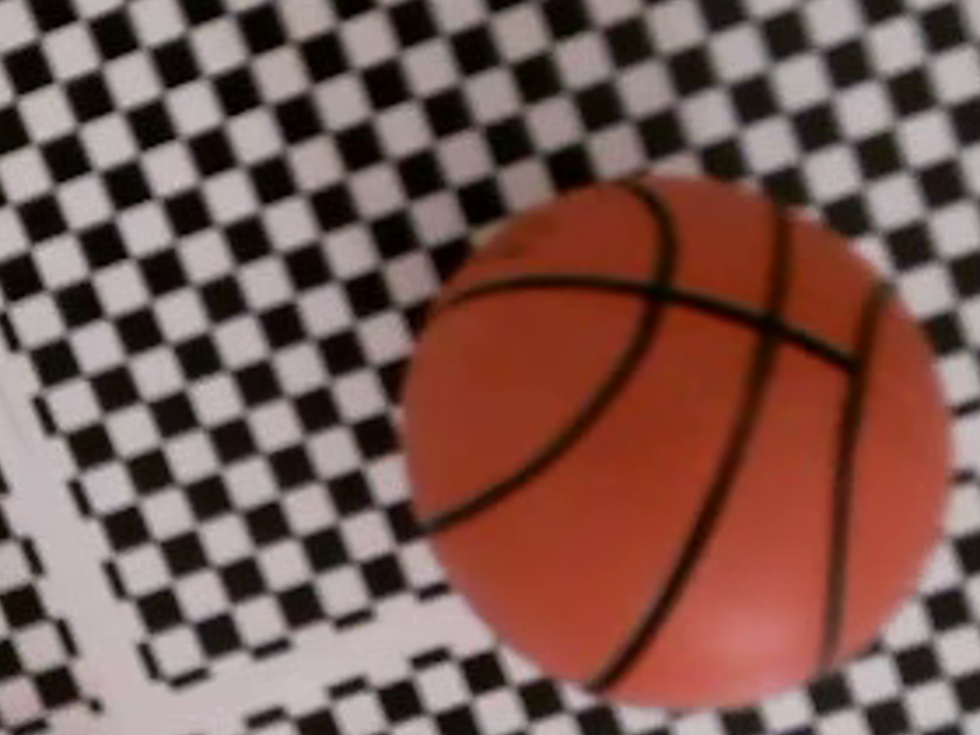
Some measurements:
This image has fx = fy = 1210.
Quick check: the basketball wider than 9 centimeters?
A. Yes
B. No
B
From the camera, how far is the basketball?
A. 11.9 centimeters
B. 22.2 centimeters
A
